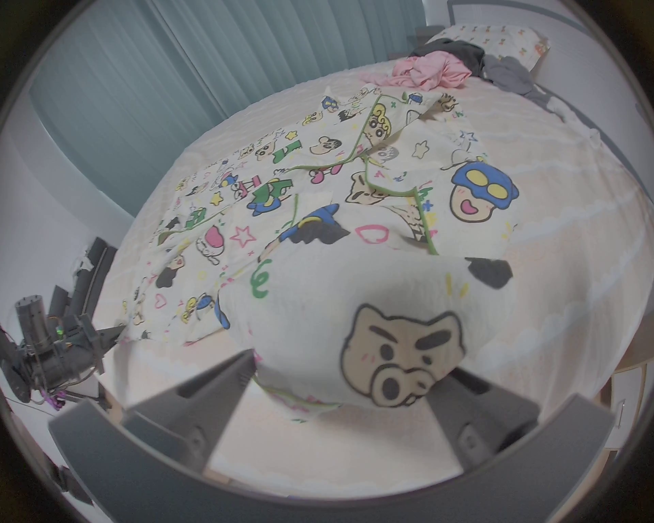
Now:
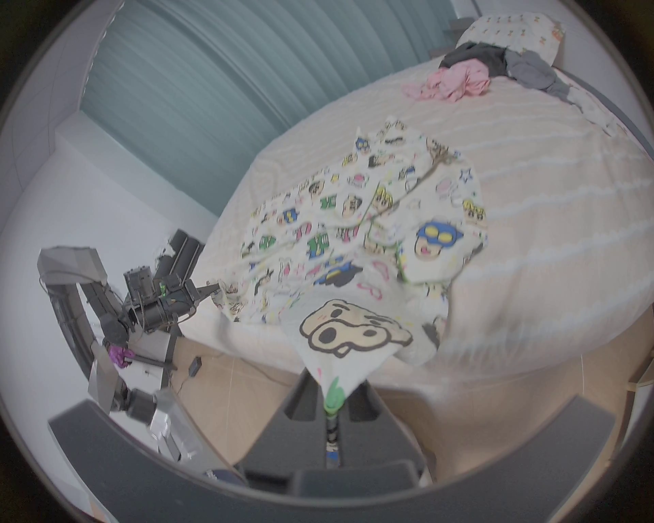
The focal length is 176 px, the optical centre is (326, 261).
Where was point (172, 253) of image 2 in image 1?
[89, 267]
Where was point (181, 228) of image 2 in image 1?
[99, 236]
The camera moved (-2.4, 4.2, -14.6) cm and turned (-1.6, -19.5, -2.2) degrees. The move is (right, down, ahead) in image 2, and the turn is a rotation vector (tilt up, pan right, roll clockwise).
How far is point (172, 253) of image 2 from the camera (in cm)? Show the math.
Same point in image 1: (89, 267)
Lens distortion: too large to triangulate
Depth ~ 164.3 cm
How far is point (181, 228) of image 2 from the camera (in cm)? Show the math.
Same point in image 1: (99, 236)
Lens distortion: too large to triangulate
Depth ~ 179.2 cm
